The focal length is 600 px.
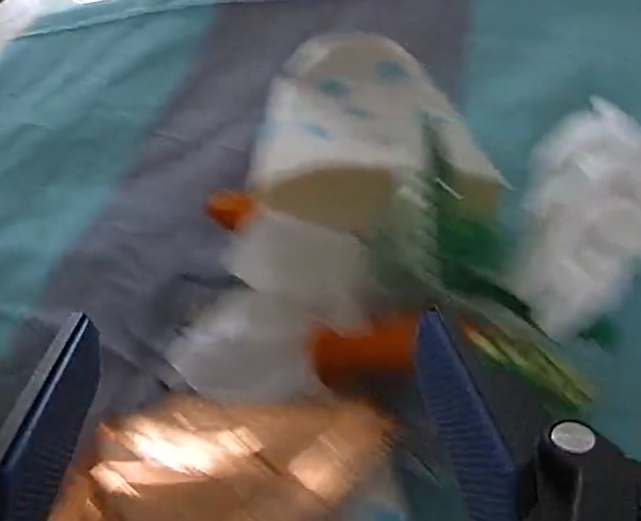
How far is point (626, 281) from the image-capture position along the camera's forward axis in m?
0.194

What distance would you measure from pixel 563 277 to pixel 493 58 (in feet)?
0.497

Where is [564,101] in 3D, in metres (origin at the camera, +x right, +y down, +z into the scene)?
(0.112, -0.068, 0.249)

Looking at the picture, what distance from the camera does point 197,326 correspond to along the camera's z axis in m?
0.227

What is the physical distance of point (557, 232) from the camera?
0.594 feet

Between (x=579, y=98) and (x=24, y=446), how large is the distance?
0.254 meters

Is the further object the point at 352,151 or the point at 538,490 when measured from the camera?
the point at 352,151

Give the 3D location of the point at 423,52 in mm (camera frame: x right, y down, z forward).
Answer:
(55, -105, 291)

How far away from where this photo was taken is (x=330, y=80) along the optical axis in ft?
0.770

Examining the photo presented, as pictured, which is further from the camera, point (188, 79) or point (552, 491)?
point (188, 79)

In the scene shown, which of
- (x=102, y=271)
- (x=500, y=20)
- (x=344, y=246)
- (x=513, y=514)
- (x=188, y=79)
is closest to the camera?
(x=513, y=514)

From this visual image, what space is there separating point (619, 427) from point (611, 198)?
0.074 meters

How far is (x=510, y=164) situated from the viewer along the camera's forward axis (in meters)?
0.237

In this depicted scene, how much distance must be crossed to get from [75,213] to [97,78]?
12.0 centimetres

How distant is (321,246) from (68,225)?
151 millimetres

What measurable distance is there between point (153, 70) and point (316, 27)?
103 millimetres

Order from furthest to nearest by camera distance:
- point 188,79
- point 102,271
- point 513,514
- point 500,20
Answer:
point 188,79
point 500,20
point 102,271
point 513,514

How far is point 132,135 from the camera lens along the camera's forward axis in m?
0.311

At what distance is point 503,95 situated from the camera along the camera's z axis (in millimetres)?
260

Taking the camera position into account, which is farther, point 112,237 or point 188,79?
point 188,79

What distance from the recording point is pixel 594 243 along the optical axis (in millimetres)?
171

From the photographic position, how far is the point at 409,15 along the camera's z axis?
1.022 feet

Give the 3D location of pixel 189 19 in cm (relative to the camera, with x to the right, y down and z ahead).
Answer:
(-8.5, -15.8, 36.5)
